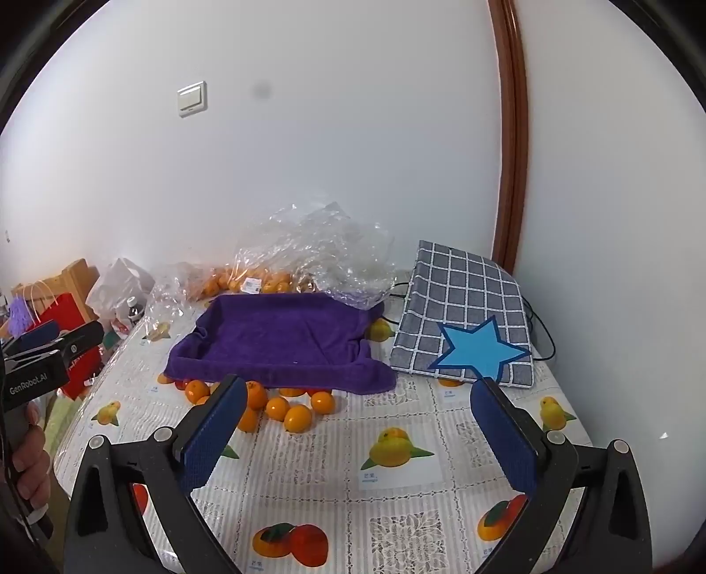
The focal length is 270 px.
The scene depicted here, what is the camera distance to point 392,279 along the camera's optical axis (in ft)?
1.741

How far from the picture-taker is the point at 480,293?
50.6cm

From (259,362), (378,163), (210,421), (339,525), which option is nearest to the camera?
(210,421)

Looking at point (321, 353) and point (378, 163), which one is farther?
point (378, 163)

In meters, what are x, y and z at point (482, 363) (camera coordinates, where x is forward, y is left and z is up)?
(0.384, -0.194, -0.097)

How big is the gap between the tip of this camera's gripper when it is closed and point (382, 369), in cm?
27.1

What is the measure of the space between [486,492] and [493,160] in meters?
0.706

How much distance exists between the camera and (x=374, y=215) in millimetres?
658

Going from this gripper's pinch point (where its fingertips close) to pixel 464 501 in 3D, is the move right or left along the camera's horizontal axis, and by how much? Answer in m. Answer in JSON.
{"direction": "right", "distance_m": 0.118}

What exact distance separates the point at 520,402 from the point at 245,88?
0.856 meters

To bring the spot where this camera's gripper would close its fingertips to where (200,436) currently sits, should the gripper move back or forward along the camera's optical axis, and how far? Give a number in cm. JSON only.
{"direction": "back", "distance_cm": 6.5}

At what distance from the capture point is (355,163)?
23.18 inches

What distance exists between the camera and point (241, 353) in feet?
1.486

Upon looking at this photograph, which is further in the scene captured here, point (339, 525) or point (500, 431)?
point (339, 525)

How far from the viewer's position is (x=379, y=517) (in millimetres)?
225

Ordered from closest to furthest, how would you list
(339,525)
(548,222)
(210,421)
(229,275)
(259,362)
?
(210,421) → (339,525) → (259,362) → (548,222) → (229,275)

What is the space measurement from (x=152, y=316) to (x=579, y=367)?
3.013 feet

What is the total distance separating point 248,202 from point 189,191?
18.7 cm

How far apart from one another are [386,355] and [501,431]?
0.378 metres

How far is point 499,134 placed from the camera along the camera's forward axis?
0.532m

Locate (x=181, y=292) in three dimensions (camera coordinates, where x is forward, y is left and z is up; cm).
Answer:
(54.7, 42.0, 2.1)

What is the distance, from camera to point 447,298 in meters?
0.511

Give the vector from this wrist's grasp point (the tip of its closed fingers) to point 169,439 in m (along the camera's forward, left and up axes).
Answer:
(-0.071, 0.057, -0.004)

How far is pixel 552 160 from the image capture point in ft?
1.364

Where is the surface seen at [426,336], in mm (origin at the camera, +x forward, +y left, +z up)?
(453, -116, -61)

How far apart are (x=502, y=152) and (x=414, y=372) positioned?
0.590m
